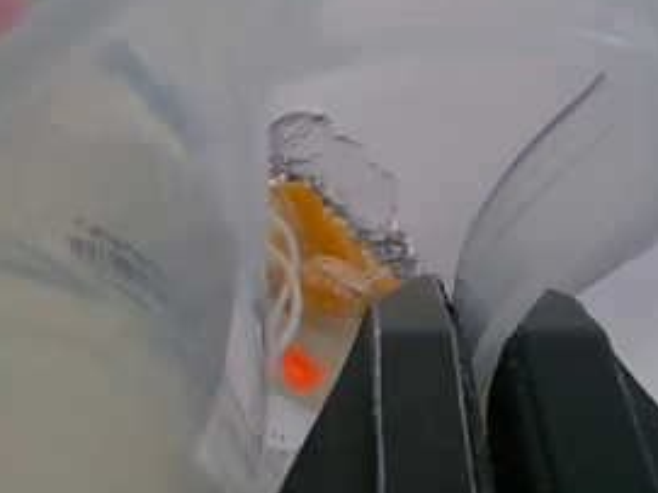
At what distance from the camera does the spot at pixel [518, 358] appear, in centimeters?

7.5 cm.

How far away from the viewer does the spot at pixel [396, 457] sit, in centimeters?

6.7 cm.

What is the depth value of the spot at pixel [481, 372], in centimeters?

7.7 cm.

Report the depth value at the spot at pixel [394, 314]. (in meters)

0.080 m.

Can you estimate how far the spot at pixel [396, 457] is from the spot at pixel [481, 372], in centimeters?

1.4 cm.

